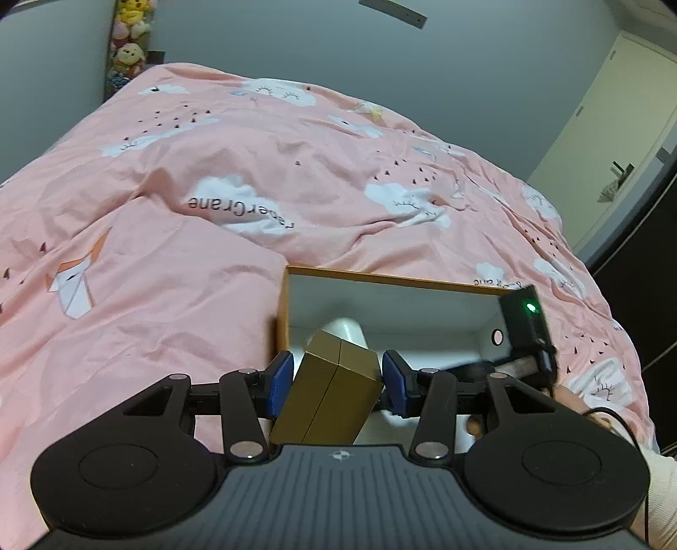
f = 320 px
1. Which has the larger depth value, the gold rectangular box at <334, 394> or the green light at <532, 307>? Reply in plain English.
The green light lies farther out.
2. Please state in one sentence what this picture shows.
A black gripper with blue pads holds a gold-brown box in front of an open white-lined box on a bed with pink patterned bedding.
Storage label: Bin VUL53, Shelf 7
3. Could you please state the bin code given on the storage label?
The bin code is VUL53.
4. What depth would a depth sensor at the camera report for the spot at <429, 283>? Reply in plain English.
It's roughly 13.1 in from the lens.
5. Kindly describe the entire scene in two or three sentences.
The view shows a bedroom with grey-blue walls, a pale door and a bed covered in pink bedding printed with white clouds. In the foreground, a black gripper grasps a small gold-brown box in front of an open box with a white interior. A person's hand and a black device with a green light are visible on the right.
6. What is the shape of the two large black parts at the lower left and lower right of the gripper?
They are round and disc-like.
